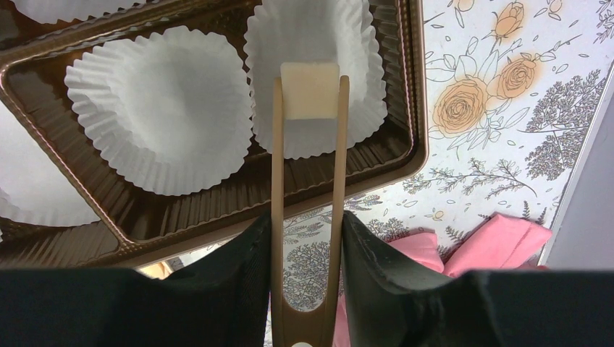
Taking the point at (27, 47) as the closer one, how much farther is the point at (102, 246) (inches)? Reply in plain English. Around 2.1 in deeper.
Taking the point at (282, 278) as the closer one, how much farther is the point at (564, 266) (inches)? Reply in plain English. Around 9.7 in deeper.
Taking the point at (110, 240) as the closer one, how much farther is the point at (477, 169) (inches)? Reply in plain English. Around 2.9 in deeper.
Depth reading at the point at (432, 243) (inches)? Reply in plain English. 10.3 in from the camera.
how far apart the point at (432, 243) and the point at (102, 246)
Measure in inches. Reply in plain English. Looks like 9.2 in.
Judging from the image, how far is the point at (282, 278) from the point at (110, 240) (inches)? Reply in plain English. Roughly 4.2 in in a straight line.
